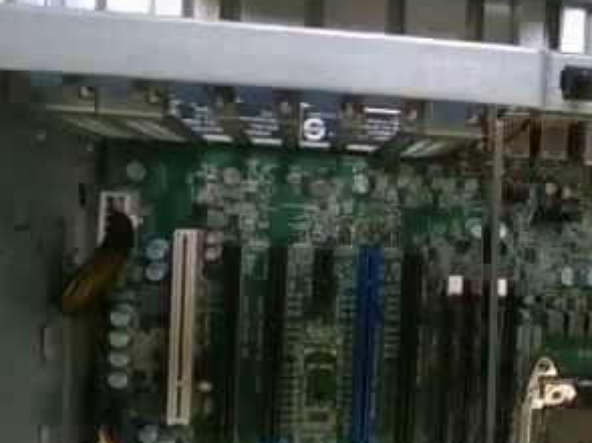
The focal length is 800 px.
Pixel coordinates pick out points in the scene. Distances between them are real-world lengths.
Measure point <37, 55> to point <143, 258>, straight line. Round it. Don't use digits. -> Sixteen centimetres
is point <37, 55> more distant from the lens than point <363, 160>
Return a boolean. -> False
Between point <415, 393> and point <49, 282>, what's closest to the camera? -> Point <49, 282>
If I'm looking through this camera, how far away is point <266, 182>? Round it. Don't use digits. -> Thirty-seven centimetres
From point <415, 393>, how far is point <49, 282>? Round it. Don't use digits. -> Seventeen centimetres
